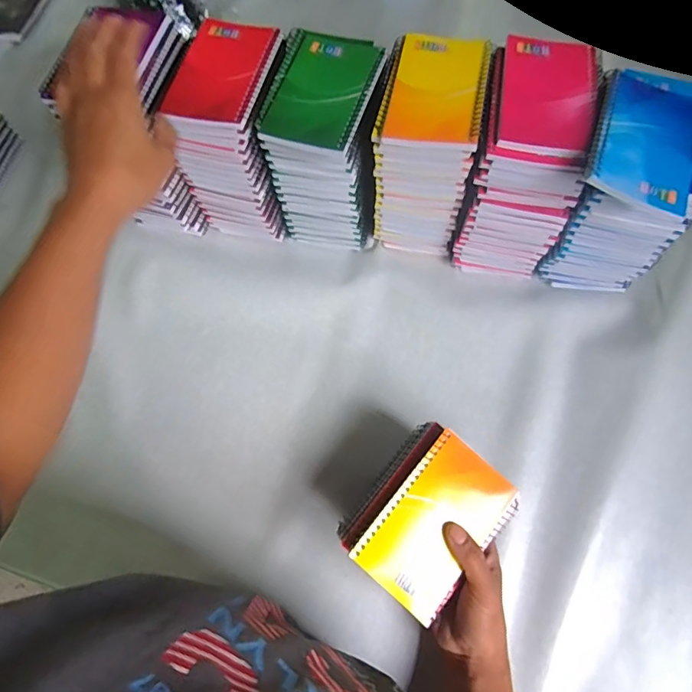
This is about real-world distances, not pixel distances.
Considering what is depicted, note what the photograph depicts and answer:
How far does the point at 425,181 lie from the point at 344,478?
0.305 m

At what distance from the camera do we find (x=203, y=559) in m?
0.423

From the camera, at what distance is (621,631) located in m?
0.392

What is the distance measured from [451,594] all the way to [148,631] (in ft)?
0.769

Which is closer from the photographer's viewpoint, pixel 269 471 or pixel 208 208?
pixel 269 471

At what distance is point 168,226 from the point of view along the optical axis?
0.584 metres

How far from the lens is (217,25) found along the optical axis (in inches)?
17.56

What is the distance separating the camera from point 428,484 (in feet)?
1.214

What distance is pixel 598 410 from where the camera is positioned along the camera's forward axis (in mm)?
458

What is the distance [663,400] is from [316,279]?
39.2cm

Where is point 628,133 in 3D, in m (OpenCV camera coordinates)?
(0.229, -0.173, 0.365)

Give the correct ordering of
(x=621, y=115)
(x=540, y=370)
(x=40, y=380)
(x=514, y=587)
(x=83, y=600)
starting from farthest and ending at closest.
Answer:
(x=540, y=370), (x=514, y=587), (x=621, y=115), (x=40, y=380), (x=83, y=600)

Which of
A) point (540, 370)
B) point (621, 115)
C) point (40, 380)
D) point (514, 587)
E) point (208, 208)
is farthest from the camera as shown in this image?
point (208, 208)

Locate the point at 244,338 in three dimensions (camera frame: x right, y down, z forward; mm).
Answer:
(-118, -8, 520)

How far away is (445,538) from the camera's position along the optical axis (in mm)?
357

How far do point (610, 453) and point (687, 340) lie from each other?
0.517ft

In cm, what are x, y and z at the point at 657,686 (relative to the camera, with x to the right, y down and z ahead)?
(26.2, 28.6, 37.7)

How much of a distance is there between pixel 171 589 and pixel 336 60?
446 mm

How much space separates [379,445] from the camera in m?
0.465

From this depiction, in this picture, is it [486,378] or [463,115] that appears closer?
[463,115]

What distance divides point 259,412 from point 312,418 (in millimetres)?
59

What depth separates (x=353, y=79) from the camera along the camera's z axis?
1.336 feet

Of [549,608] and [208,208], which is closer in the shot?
[549,608]
